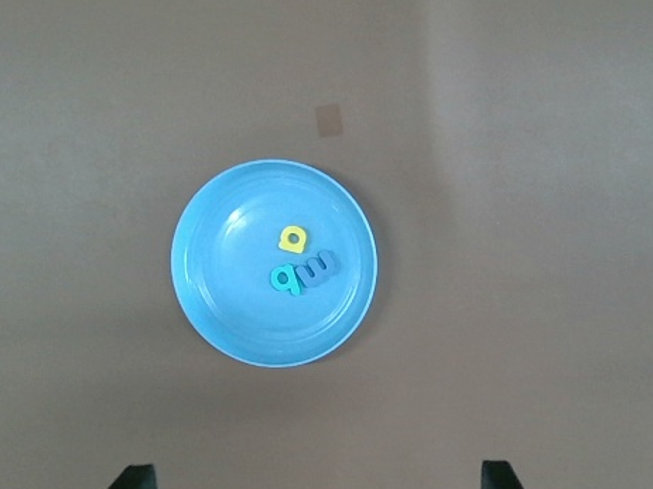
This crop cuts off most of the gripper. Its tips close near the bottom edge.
With 21 centimeters more along my pointing direction, would I still be short of the blue plate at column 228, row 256? True or false? -> True
My hand camera: how far up or down to the blue plate from my aim? -> Up by 3.9 centimeters
For the blue plate, what's the left/right correction for the gripper? -> Left by 11.7 centimeters
